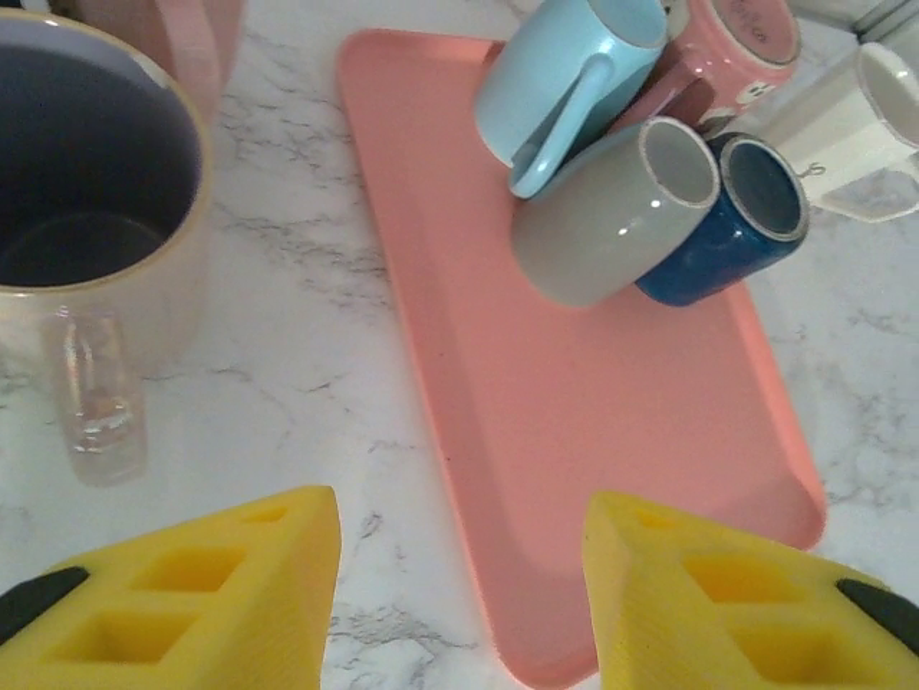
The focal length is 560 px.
Is the dark blue mug at 757,222's center x pixel coordinate less than the cream mug at 104,143's?

No

If the image were spun half a turn in its own plane, would the dark blue mug at 757,222 lie to the right or left of the cream mug at 104,143?

Left

Relative to the dark blue mug at 757,222, does the cream mug at 104,143 belong to the foreground or the background of the shot?

The foreground

If you stood in front of the camera facing into its lens, which hand would be on the side of the white mug at 850,128: left or right?

Left

Would the white mug at 850,128 take up more of the picture if it were relocated to the cream mug at 104,143's position?

Yes

